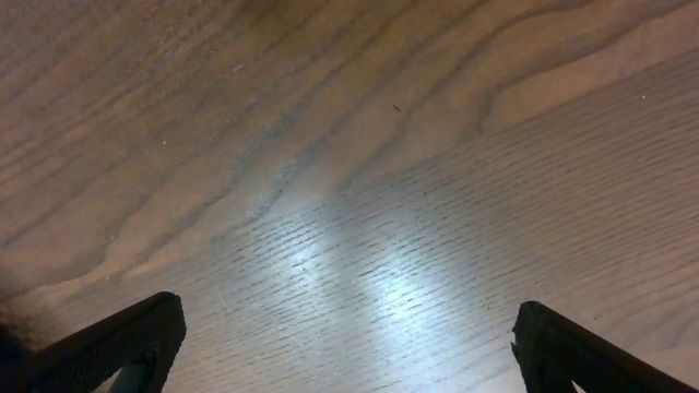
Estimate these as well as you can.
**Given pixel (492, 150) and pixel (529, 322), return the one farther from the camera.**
pixel (492, 150)

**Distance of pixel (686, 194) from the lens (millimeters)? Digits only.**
181

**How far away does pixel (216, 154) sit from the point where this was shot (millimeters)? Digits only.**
181

